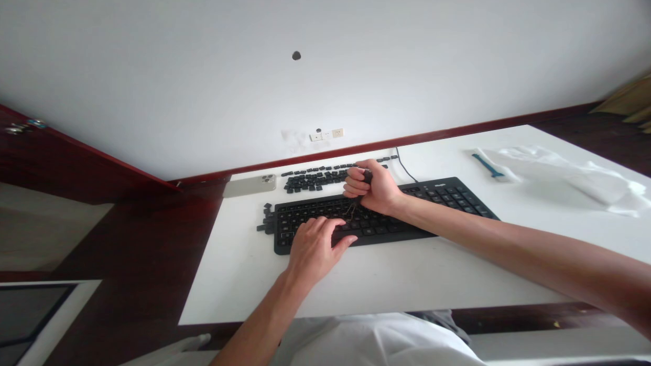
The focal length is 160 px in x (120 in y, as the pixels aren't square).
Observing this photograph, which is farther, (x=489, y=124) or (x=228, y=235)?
(x=489, y=124)

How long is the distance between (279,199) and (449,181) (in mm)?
400

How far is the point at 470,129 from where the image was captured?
1328 mm

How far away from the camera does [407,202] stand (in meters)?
0.261

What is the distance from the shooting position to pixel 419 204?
258mm

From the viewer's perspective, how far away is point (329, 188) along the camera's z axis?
42.6 cm

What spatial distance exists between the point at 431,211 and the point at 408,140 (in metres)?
1.344

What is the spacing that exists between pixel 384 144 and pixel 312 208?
1194 mm

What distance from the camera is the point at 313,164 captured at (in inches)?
19.77

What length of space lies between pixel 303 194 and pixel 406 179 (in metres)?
0.261

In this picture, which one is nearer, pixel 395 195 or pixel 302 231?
pixel 395 195

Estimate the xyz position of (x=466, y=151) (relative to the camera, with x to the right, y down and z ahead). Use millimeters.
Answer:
(363, -108, 446)

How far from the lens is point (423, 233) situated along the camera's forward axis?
1.029ft

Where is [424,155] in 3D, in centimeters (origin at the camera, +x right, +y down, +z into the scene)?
(26.2, -9.7, 45.2)

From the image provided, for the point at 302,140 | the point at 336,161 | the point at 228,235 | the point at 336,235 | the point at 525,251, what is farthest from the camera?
the point at 302,140

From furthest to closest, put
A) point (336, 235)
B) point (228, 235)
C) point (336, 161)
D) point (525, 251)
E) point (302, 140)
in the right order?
point (302, 140)
point (336, 161)
point (228, 235)
point (336, 235)
point (525, 251)

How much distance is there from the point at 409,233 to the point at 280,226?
26.4 centimetres

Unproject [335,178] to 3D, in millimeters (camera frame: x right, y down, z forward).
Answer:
(25, -18, 446)

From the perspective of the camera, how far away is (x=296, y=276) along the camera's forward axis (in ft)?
0.827

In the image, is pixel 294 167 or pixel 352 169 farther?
pixel 294 167

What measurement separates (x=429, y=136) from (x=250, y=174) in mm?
1431

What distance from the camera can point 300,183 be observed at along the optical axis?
0.450 m

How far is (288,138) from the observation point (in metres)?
1.272
